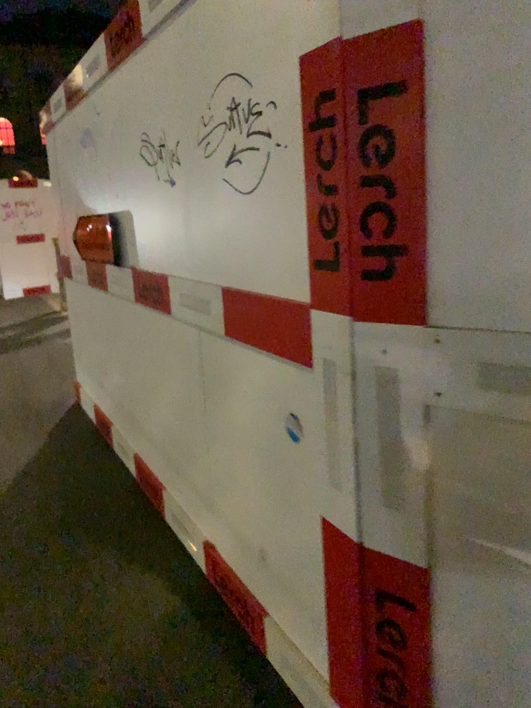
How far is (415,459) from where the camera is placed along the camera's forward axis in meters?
1.14

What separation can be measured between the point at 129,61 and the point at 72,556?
199 cm

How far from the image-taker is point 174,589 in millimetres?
2217

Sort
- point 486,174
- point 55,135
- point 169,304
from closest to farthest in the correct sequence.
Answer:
1. point 486,174
2. point 169,304
3. point 55,135

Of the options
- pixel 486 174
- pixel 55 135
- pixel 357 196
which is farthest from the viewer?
pixel 55 135

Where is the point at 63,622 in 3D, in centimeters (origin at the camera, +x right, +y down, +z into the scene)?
(-70, 96, 206)

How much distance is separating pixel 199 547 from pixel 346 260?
1.58 meters

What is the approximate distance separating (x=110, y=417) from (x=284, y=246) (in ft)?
8.32

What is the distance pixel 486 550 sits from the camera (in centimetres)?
109

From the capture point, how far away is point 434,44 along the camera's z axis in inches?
37.7

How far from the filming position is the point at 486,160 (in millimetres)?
953

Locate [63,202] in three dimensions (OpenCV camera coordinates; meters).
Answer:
(-1.40, -1.01, 4.14)

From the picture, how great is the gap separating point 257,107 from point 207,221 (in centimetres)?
47

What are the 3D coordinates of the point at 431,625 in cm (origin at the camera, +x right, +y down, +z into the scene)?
(35, 58, 123)

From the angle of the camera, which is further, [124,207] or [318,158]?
[124,207]

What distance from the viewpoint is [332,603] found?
1.47 m

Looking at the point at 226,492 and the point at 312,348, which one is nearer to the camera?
the point at 312,348

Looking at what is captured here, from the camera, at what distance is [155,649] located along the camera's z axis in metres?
1.91

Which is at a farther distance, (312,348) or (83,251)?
(83,251)

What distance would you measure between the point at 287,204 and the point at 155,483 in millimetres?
1907

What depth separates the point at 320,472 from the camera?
1.40m

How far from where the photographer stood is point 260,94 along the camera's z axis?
1396 millimetres

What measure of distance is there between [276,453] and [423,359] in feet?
2.14
